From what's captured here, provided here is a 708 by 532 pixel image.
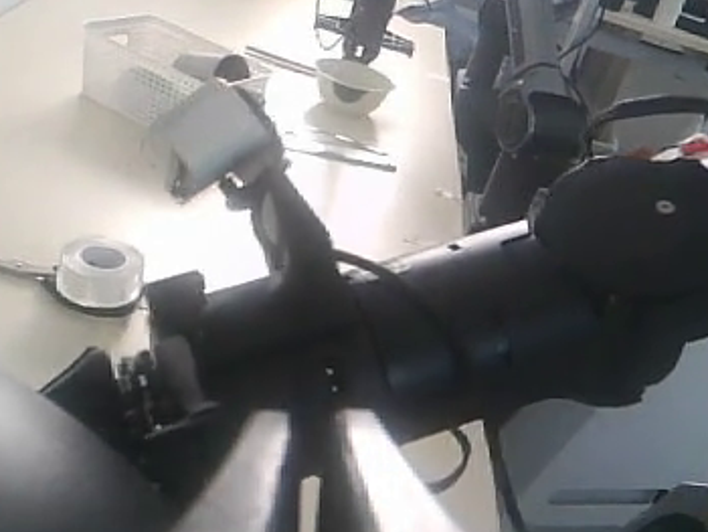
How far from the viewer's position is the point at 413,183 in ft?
3.776

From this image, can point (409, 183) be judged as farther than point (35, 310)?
Yes

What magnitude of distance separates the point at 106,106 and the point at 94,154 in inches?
5.29

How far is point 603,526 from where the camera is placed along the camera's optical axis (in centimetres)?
122.0

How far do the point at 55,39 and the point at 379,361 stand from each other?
1020mm

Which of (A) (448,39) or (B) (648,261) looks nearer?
(B) (648,261)

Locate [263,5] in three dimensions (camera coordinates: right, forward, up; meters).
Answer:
(-0.153, 1.681, 0.442)

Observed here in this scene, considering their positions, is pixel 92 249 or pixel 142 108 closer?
pixel 92 249

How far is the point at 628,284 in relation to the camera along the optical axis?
39.1 cm

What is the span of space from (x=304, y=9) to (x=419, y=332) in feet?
4.662

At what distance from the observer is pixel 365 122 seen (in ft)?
4.248

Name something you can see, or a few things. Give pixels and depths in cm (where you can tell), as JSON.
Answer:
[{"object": "clear basket", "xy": [154, 59]}, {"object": "tape roll", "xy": [100, 272], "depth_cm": 76.1}, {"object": "white bowl", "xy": [350, 85], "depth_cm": 128.1}]

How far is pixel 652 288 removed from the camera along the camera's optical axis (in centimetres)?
39.2

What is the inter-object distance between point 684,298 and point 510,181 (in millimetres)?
612

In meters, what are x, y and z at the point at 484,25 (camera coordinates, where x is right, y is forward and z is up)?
(0.188, 1.446, 0.348)

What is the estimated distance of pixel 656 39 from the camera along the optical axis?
225.6 centimetres

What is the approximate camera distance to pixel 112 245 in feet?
2.608

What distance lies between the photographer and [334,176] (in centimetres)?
111.2
